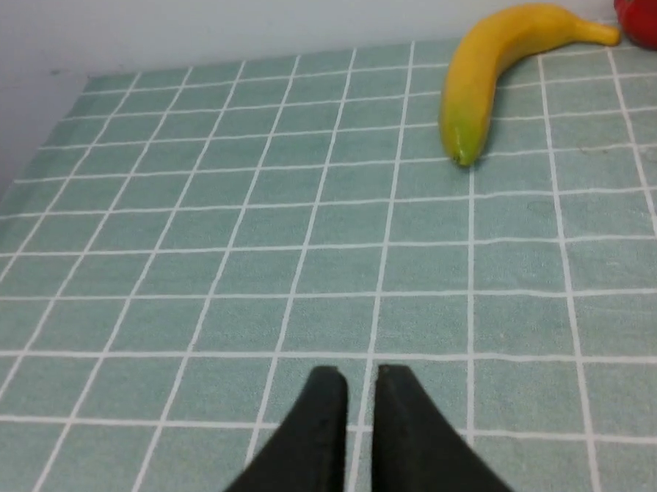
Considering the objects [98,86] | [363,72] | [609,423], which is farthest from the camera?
[98,86]

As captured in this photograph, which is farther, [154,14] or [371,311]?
[154,14]

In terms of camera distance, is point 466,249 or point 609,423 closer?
point 609,423

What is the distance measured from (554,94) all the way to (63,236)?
1.093 ft

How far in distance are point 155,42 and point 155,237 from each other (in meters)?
0.238

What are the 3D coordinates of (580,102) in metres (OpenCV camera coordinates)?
(0.163, -0.093, 0.428)

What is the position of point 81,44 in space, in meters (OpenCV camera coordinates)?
(-0.212, -0.174, 0.581)

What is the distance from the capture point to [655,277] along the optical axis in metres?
0.313

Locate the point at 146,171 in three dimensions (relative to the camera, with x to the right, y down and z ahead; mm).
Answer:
(-126, -52, 466)

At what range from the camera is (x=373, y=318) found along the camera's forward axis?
1.070ft

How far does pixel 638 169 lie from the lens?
0.371 meters

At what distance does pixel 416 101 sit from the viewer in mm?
467

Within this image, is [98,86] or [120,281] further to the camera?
[98,86]

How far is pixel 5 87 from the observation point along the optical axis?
0.625 meters

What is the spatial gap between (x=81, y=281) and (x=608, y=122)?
332 mm

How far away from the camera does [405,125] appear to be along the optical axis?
0.446m

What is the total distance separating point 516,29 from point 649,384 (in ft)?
0.909

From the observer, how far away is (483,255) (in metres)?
0.344

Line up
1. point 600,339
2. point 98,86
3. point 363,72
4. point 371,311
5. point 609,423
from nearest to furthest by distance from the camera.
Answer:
point 609,423 → point 600,339 → point 371,311 → point 363,72 → point 98,86

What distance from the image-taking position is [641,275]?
31.5 cm

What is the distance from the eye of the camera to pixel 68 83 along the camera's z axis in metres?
0.612

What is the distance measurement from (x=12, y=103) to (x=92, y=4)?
0.147 m

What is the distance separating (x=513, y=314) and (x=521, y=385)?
0.040 meters
